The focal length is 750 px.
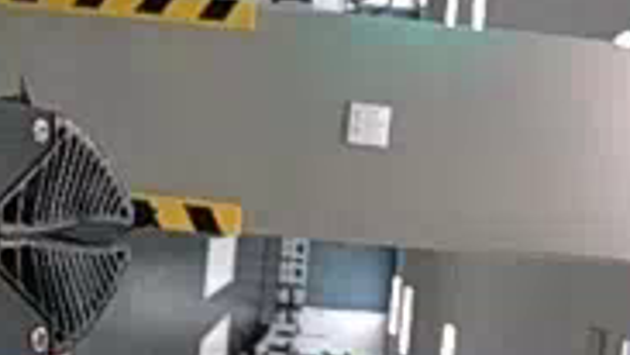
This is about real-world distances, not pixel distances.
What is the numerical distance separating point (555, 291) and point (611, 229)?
304.2cm

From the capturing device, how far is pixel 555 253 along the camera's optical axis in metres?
2.24

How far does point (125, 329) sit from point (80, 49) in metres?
2.32

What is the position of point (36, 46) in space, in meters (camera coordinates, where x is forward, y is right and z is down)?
(2.340, -0.835, -0.391)

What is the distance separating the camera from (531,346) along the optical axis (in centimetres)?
551.9

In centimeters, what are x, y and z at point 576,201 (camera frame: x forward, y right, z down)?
(225.6, 81.1, 7.5)

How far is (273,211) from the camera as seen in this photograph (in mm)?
2279

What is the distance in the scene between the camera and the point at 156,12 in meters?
2.34

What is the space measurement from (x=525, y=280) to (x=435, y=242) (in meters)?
3.98

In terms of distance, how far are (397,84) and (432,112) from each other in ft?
0.44

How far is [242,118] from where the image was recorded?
230.6 cm

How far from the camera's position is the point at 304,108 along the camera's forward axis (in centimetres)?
230.4

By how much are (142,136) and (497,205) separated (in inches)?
43.27

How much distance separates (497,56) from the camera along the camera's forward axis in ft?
7.56

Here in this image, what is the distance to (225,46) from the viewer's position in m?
2.33

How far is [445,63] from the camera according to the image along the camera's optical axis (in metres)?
2.31

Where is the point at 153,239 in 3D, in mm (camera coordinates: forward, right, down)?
(4705, -998, 393)

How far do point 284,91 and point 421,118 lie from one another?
42.9 cm
